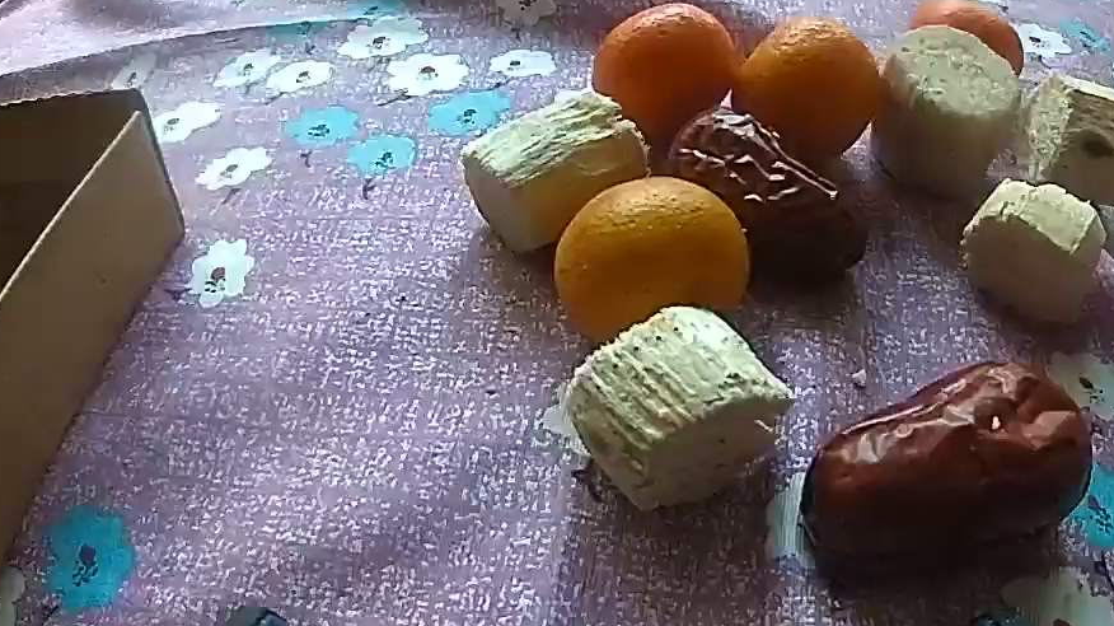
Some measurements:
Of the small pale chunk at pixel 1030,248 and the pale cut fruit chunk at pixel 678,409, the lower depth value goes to the pale cut fruit chunk.
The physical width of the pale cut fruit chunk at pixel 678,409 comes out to 1 in.
